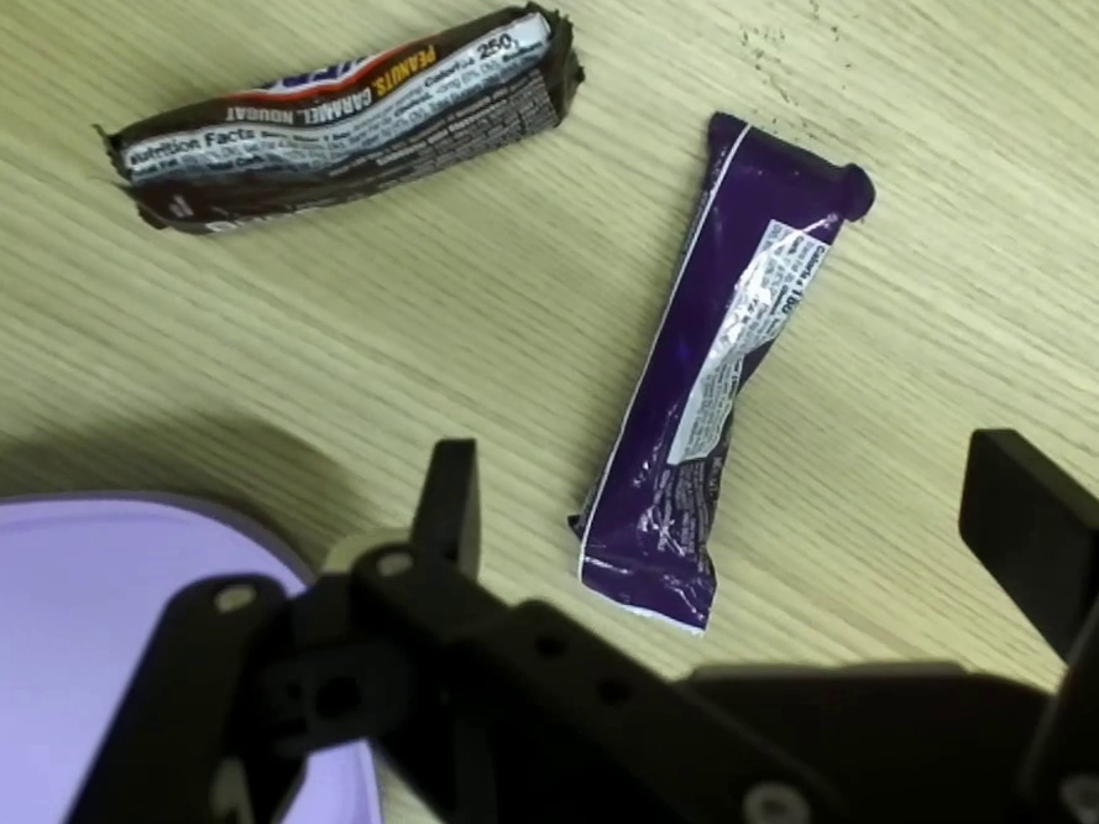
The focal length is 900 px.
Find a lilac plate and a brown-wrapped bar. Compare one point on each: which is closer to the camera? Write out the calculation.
Lilac plate: pixel (0, 640), depth ≈ 29.8 cm
Brown-wrapped bar: pixel (346, 120), depth ≈ 23.5 cm
Depths: 23.5 < 29.8
Closer: brown-wrapped bar
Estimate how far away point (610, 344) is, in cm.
26.9
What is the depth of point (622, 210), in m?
0.26
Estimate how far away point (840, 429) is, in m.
0.28
